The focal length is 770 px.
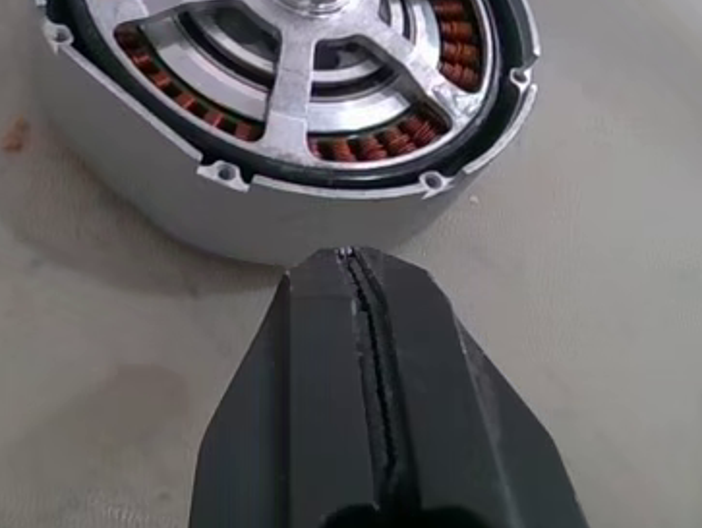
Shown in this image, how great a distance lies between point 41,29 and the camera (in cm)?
11.6

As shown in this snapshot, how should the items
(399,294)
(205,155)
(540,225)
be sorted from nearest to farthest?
(399,294) < (205,155) < (540,225)

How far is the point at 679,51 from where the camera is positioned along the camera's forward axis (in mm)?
210

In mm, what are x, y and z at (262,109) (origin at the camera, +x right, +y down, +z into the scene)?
(-15, -25, 122)

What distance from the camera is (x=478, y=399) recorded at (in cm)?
6.8

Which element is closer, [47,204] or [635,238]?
[47,204]

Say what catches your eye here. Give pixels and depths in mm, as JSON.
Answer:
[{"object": "housing", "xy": [285, 55], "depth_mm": 127}]

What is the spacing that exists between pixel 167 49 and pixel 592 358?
0.097 meters

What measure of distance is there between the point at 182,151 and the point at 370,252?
0.124ft

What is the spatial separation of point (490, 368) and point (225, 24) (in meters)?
0.082

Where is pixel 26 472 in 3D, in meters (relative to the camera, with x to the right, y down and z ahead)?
(-0.045, 0.029, 0.104)

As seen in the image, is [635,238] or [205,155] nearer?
[205,155]

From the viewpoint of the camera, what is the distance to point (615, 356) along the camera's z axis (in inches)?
6.04

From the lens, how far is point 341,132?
0.127m

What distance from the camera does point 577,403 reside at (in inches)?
5.72

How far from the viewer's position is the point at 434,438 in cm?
6.5

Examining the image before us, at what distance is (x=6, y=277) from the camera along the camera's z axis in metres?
0.115
